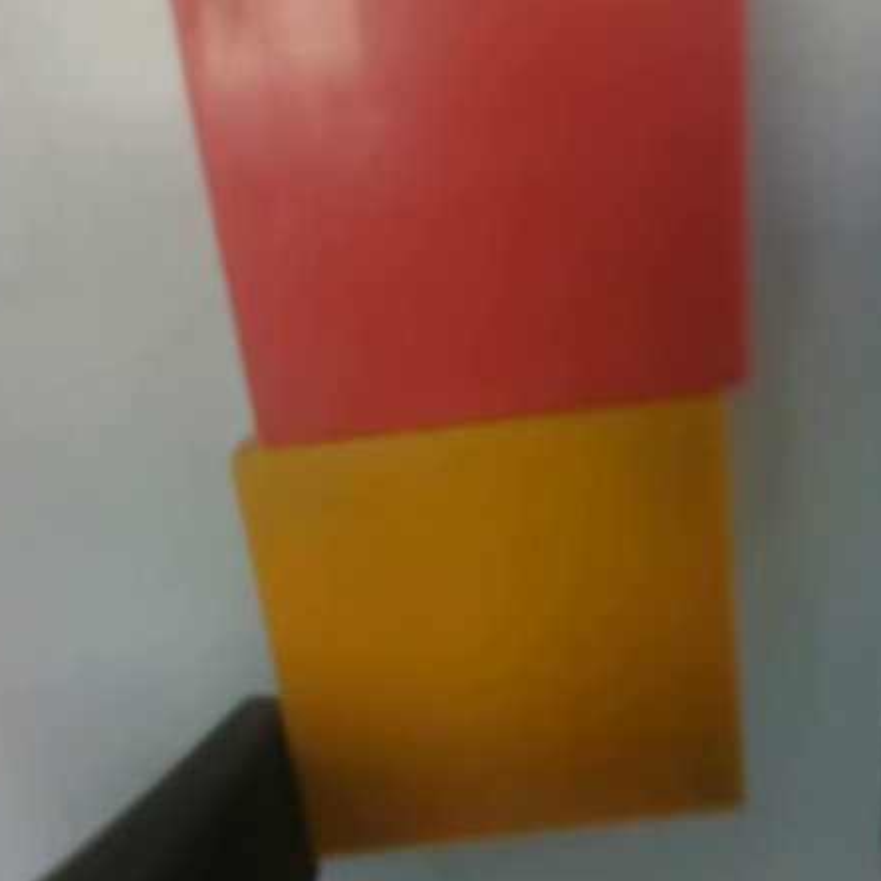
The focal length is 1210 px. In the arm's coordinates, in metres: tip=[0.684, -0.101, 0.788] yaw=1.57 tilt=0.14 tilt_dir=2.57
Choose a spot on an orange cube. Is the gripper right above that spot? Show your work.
Orange cube: at (504, 620)
Going straight down, the gripper lands at: (573, 743)
Offset right in the image ≈ -0.008 m
Offset up in the image ≈ 0.021 m
Image right, in the arm's axes = (cos(yaw), sin(yaw)) = (cos(1.57), sin(1.57)) = (0.001, 1.000)
Image up, in the arm's axes = (-sin(yaw), cos(yaw)) = (-1.000, 0.001)
Move = offset right × image right + offset up × image up = -0.008 × (0.001, 1.000) + 0.021 × (-1.000, 0.001) = (-0.021, -0.008) m
Target = tip + move = (0.684, -0.101) + (-0.021, -0.008) = (0.663, -0.109) m
Distance to move = √((-0.021)² + (-0.008)²) = 0.022 m
Lined up (within 0.02 m)? 0.022 ≥ 0.02, so no
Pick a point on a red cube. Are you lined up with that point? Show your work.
Red cube: at (465, 183)
Going straight down, the gripper lands at: (573, 743)
Offset right in the image ≈ -0.011 m
Offset up in the image ≈ 0.055 m
Image right, in the arm's axes = (cos(yaw), sin(yaw)) = (cos(1.57), sin(1.57)) = (0.001, 1.000)
Image up, in the arm's axes = (-sin(yaw), cos(yaw)) = (-1.000, 0.001)
Move = offset right × image right + offset up × image up = -0.011 × (0.001, 1.000) + 0.055 × (-1.000, 0.001) = (-0.055, -0.011) m
Target = tip + move = (0.684, -0.101) + (-0.055, -0.011) = (0.629, -0.112) m
Distance to move = √((-0.055)² + (-0.011)²) = 0.056 m
Lined up (within 0.02 m)? 0.056 ≥ 0.02, so no
